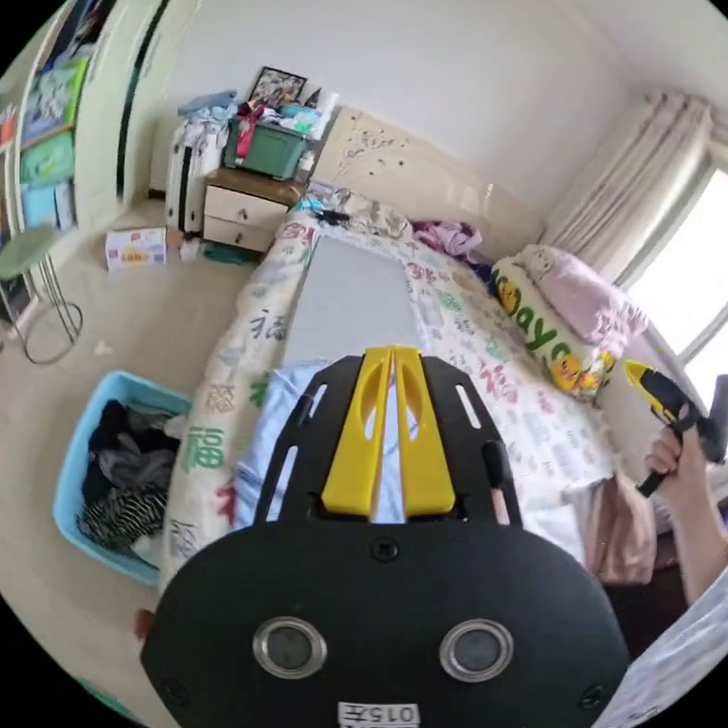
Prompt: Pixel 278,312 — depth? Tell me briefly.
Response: Measured from the camera, pixel 278,312 is 29.7 inches away.

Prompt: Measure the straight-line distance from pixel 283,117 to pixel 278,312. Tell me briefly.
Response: The straight-line distance between pixel 283,117 and pixel 278,312 is 48.1 inches.

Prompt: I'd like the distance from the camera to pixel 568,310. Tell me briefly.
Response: The depth of pixel 568,310 is 39.5 inches.

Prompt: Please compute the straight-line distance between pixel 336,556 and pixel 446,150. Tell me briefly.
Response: The direct distance between pixel 336,556 and pixel 446,150 works out to 82.5 inches.

